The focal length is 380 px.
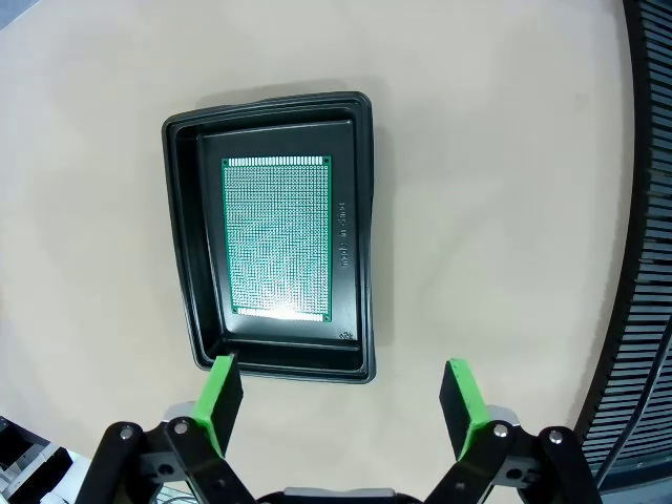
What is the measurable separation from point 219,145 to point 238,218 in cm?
5.6

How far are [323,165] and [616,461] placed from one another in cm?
37.3

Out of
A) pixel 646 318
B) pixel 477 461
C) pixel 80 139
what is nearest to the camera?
pixel 477 461

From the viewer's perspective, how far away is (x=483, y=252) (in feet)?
0.803

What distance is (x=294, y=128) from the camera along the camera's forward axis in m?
0.242

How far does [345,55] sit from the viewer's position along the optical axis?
22.3cm

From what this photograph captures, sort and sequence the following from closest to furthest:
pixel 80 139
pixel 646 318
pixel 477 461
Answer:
pixel 477 461
pixel 646 318
pixel 80 139

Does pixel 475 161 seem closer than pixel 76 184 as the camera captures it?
Yes

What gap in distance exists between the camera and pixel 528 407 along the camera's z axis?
27.2cm

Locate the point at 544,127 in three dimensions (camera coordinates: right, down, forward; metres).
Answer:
(0.140, -0.090, 0.213)

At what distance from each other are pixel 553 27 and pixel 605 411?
29.7 centimetres

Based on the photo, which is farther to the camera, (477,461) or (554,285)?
(554,285)

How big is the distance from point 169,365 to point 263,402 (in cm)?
9.6

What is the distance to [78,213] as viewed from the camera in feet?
0.971

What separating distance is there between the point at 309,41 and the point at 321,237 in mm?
138

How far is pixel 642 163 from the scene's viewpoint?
19.3 centimetres

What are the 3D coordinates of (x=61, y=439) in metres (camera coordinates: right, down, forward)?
(-0.419, 0.270, 0.420)

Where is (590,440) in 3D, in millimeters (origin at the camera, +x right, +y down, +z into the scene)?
(221, 154, 247)

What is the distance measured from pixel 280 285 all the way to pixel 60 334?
29.2 centimetres

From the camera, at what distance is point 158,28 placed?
0.773 feet

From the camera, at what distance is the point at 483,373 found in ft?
0.885

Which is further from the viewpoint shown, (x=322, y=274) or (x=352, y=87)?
(x=322, y=274)

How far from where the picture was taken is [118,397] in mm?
353
